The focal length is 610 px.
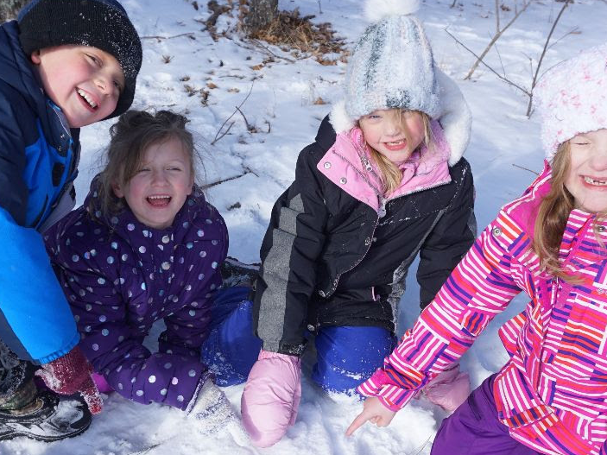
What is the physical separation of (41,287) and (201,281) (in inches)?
33.1

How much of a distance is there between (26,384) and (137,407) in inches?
15.5

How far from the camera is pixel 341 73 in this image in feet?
14.8

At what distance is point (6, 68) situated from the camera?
4.73ft

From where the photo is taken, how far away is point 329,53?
188 inches

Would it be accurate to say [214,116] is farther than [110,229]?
Yes

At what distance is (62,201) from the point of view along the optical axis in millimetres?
1842

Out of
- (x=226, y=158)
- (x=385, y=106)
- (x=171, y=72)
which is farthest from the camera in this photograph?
(x=171, y=72)

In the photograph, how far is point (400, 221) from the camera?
85.5 inches

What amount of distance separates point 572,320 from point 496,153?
2257 mm

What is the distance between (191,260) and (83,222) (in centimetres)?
40

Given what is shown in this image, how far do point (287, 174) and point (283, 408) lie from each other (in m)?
1.56

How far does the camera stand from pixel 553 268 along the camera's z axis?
1.55m

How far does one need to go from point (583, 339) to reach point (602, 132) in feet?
1.68

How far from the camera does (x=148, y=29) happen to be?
4644 mm

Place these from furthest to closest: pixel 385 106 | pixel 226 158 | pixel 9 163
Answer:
pixel 226 158 > pixel 385 106 > pixel 9 163

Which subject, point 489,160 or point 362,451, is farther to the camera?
point 489,160

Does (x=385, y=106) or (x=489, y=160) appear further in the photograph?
(x=489, y=160)

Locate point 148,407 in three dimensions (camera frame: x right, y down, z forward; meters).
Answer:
(-0.56, 0.65, 2.13)

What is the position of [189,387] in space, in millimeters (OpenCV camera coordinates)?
(-389, 543, 2017)

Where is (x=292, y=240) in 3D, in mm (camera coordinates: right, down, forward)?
(-42, 47, 2112)

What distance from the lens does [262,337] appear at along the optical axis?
2120 mm

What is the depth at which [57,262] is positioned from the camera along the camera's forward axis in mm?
2026
